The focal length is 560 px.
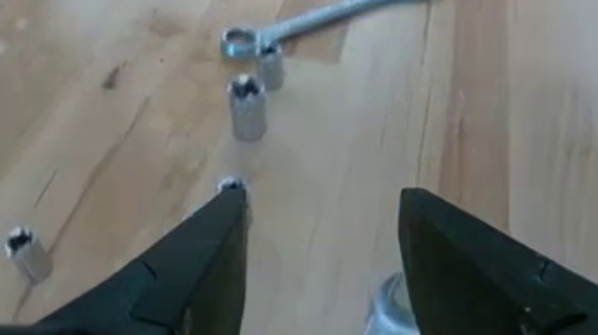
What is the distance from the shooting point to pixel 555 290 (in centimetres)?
6.9

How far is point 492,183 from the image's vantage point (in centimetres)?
24.6

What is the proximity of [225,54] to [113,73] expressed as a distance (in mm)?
60

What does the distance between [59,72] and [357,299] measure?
199mm

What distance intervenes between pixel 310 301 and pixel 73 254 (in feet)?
0.314

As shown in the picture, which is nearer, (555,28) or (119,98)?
(119,98)

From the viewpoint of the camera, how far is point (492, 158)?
25.5 cm

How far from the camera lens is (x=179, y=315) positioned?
0.062 meters

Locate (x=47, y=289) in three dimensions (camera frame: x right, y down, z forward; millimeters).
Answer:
(-96, 46, 216)

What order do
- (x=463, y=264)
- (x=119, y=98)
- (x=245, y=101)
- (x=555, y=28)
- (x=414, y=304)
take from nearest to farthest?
(x=463, y=264), (x=414, y=304), (x=245, y=101), (x=119, y=98), (x=555, y=28)

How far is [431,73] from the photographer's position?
0.955 ft

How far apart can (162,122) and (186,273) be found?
0.210 meters

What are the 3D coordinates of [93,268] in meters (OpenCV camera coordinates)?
(-0.081, 0.039, 0.221)

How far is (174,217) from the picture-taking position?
9.31 inches

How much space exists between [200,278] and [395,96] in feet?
0.738

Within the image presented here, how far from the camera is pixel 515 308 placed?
2.65 inches

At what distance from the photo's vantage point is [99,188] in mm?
246

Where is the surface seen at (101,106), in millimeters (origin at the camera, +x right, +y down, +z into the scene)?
(-100, -31, 279)

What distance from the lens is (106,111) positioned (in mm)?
276

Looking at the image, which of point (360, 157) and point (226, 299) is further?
point (360, 157)

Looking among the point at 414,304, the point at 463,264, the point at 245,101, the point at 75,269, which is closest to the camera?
the point at 463,264

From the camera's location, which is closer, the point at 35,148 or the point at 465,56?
the point at 35,148

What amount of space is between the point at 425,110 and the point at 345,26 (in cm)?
7.6
